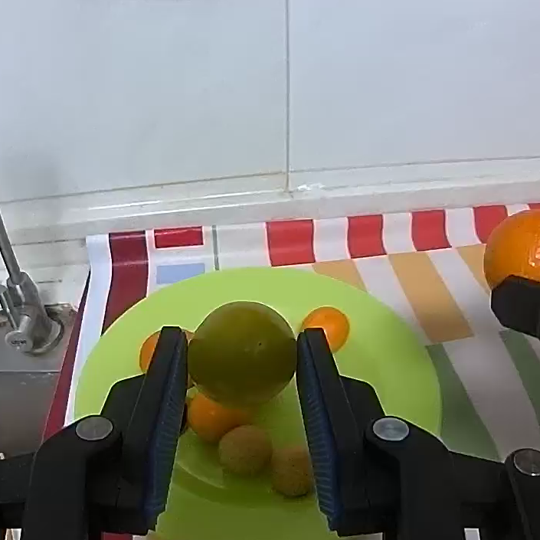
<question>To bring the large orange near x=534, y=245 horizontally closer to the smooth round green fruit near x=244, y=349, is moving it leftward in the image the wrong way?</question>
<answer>No.</answer>
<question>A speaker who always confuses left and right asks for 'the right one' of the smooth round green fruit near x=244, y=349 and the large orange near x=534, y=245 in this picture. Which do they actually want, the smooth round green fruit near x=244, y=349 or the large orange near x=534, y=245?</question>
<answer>The smooth round green fruit.</answer>
